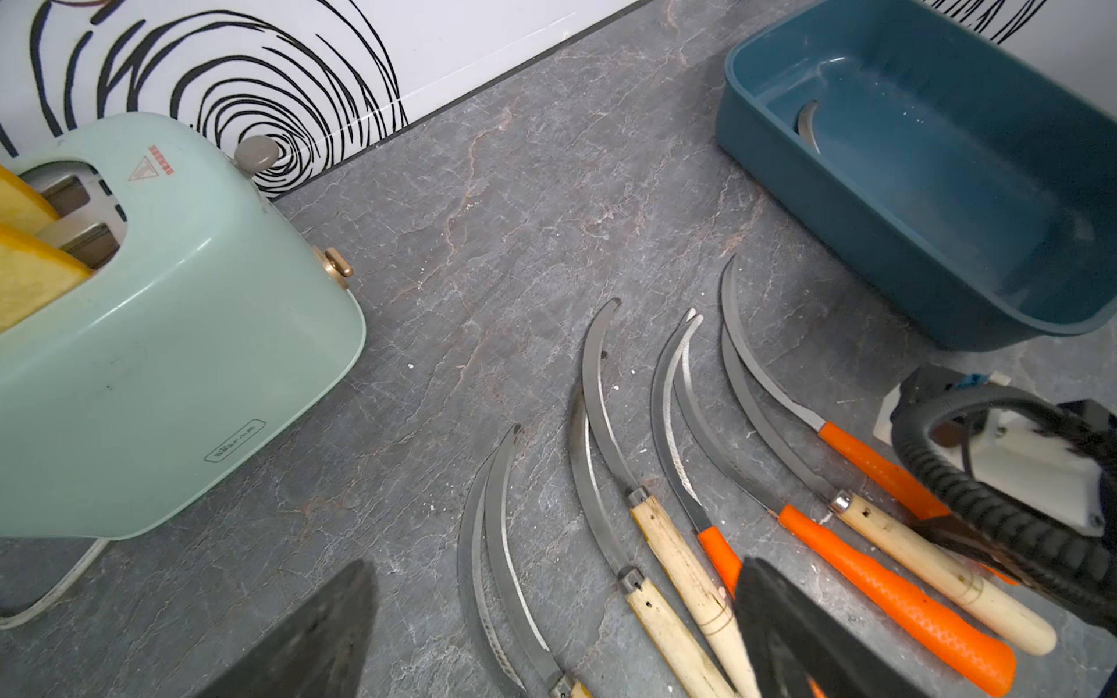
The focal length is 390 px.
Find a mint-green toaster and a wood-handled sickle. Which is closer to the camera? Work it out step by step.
Mint-green toaster: pixel (157, 374), depth ~ 20.4 cm
Wood-handled sickle: pixel (707, 606), depth ~ 25.2 cm
Comparison: 20.4 < 25.2
Answer: mint-green toaster
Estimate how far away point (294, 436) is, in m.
0.314
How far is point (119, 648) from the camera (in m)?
0.263
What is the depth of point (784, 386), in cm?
33.0
